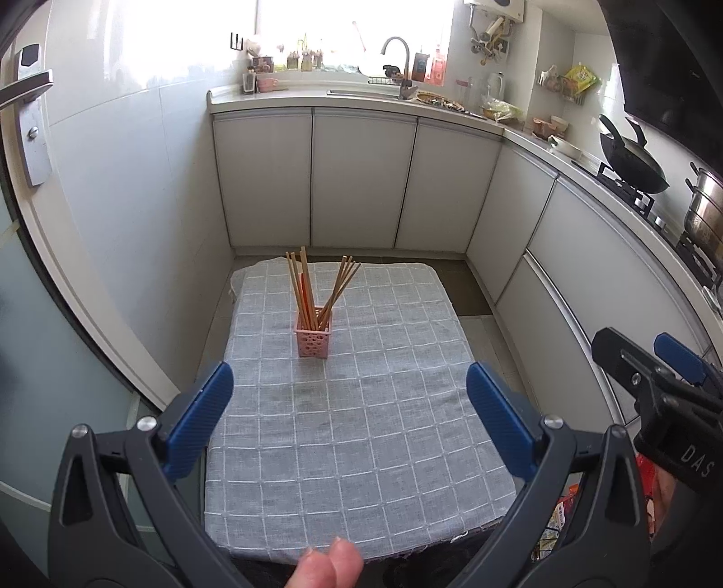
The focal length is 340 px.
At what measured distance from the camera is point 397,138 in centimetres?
95.9

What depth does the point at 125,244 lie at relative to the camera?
472mm

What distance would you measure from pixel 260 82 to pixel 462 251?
129.4 centimetres

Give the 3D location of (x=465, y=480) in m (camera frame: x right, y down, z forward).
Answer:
(0.222, 0.361, 0.422)

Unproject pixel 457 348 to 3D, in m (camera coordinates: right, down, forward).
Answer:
(0.270, 0.144, 0.660)

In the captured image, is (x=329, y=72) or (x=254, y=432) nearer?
(x=254, y=432)

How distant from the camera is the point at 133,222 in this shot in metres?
0.494

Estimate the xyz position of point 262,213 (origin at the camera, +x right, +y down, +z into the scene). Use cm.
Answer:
(-35.0, -31.2, 110.8)

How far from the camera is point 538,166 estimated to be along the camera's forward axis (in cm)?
80.7

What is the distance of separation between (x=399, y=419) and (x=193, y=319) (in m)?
0.710

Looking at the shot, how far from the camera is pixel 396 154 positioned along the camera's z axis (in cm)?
100.9

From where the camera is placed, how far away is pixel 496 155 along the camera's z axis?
102.7 cm

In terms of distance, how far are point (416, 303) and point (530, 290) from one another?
0.539m

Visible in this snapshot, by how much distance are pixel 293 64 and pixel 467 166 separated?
999mm

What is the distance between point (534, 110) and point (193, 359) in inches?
75.15

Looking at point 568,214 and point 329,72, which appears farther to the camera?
point 329,72

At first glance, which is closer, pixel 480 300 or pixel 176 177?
pixel 176 177

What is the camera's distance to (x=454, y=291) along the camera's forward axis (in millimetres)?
1318

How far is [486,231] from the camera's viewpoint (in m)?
1.218

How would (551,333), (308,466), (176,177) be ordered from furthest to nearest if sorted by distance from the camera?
(551,333)
(176,177)
(308,466)

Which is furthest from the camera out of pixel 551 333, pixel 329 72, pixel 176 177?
pixel 329 72

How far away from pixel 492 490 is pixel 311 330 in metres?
0.505

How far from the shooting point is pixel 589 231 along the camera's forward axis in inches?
24.65
